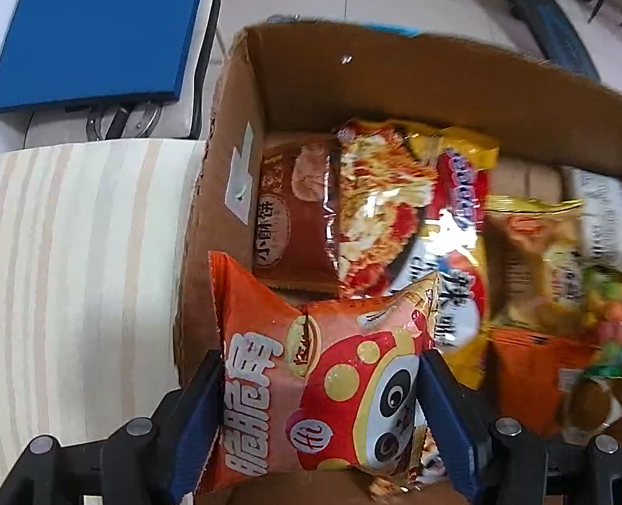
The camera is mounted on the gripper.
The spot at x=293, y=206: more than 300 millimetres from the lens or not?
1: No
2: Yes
1
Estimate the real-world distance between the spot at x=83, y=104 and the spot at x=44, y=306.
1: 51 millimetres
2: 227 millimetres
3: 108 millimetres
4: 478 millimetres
4
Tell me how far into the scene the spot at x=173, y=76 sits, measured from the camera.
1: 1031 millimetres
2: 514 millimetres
2
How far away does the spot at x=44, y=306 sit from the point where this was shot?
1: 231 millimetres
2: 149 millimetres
1
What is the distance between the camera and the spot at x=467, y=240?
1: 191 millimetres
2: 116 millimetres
1
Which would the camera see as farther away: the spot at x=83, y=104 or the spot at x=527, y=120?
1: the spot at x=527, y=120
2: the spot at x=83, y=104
2
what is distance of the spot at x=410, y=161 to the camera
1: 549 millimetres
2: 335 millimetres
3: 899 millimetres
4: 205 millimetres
4
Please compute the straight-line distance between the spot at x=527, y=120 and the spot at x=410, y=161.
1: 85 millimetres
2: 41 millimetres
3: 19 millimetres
1
